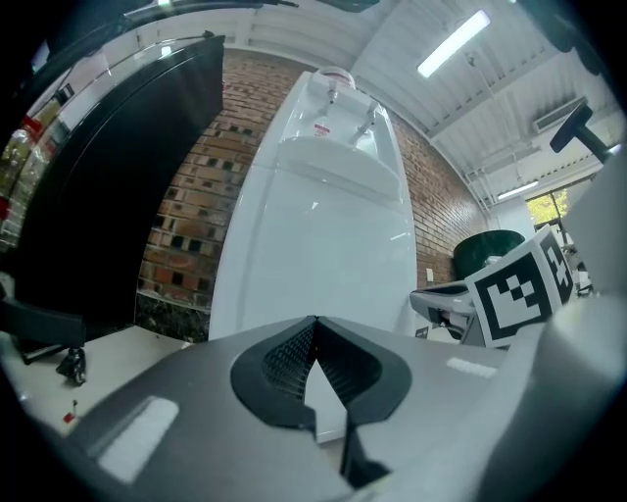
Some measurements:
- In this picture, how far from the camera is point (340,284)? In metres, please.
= 0.178
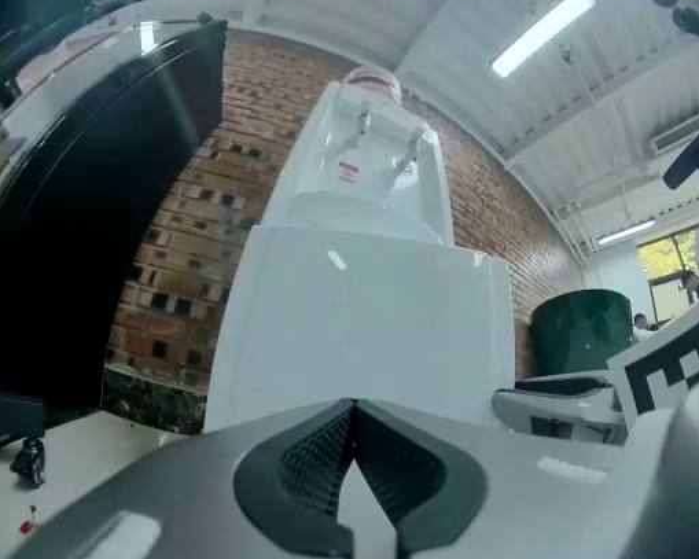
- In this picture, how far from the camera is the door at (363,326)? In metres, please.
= 0.175
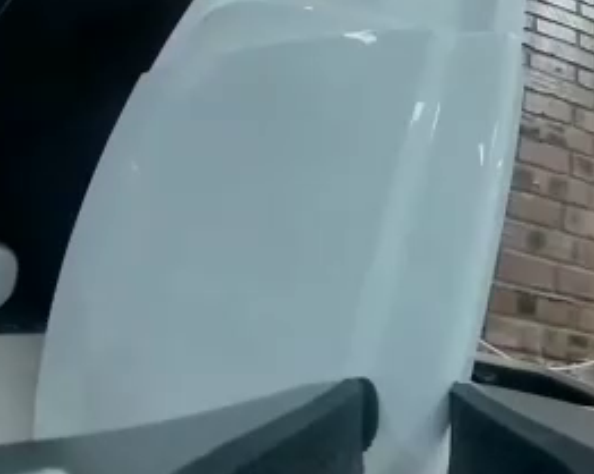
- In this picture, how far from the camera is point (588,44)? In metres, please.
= 0.553
